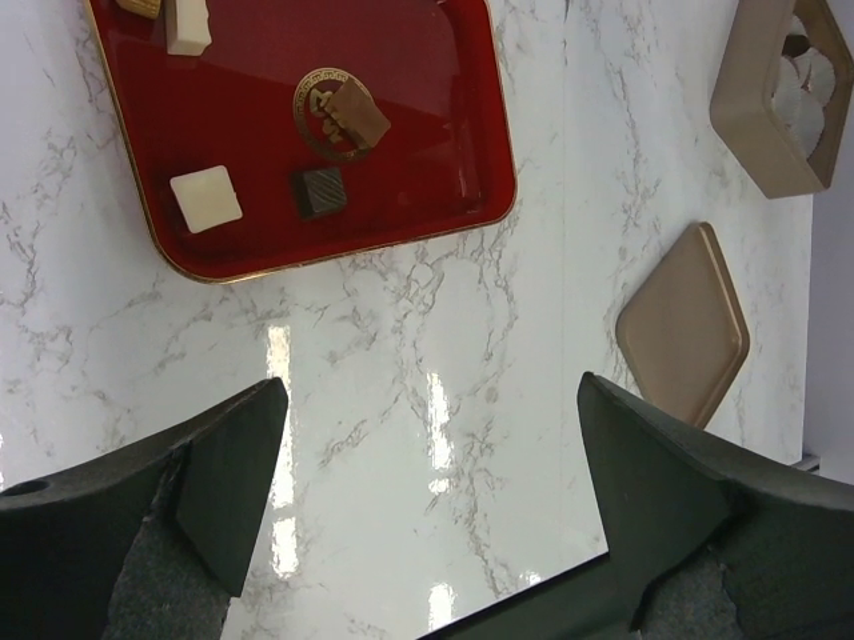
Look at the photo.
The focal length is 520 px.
Would nudging the camera leftward bring the white square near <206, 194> closer to the middle of the view? -> yes
Does a leftward nudge carry the white square away from the centre or toward the centre of the image? -> away from the centre
If you were aiming the camera, would you swing it right or left to put the red tray near <232, 107> dead centre? -> left
